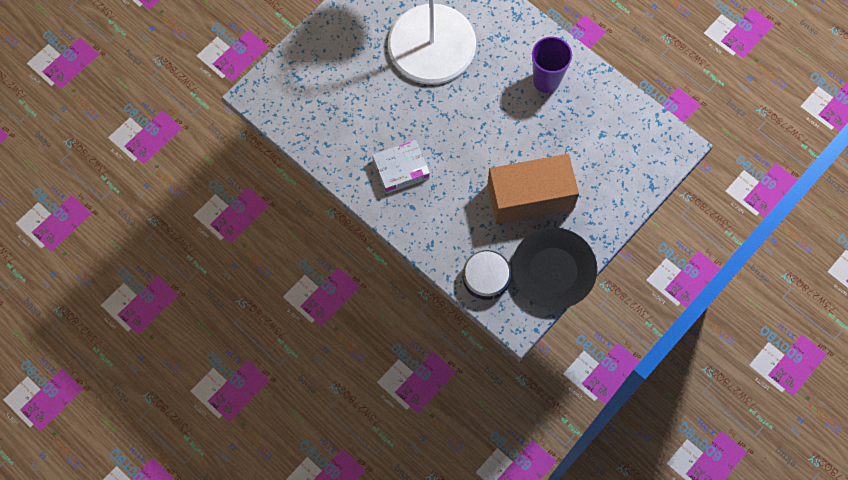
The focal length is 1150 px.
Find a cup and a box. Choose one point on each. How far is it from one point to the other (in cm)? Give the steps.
Cup: pixel (550, 60), depth ≈ 215.7 cm
Box: pixel (401, 166), depth ≈ 210.0 cm
Offset across the image ≈ 34.3 cm
Depth offset = 215.7 - 210.0 = 5.7 cm
Distance = √(offset across the image² + depth offset²) = √(34.3² + 5.7²) = 34.8 cm
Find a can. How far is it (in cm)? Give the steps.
Location: (486, 275)
Edge pixels: (487, 250), (487, 299)
Size in the image = 299 - 250 = 49 px
Real size ≈ 8.8 cm
Depth = focal length × real size / size in the image = 1150 × 8.8 / 49 = 206.5 cm
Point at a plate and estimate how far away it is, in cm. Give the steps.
Location: (554, 268)
Edge pixels: (512, 268), (596, 268)
Size in the image = 596 - 512 = 84 px
Real size ≈ 14.9 cm
Depth = focal length × real size / size in the image = 1150 × 14.9 / 84 = 204.0 cm
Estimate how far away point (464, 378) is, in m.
2.734
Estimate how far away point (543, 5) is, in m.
3.047
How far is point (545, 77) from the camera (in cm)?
209.8
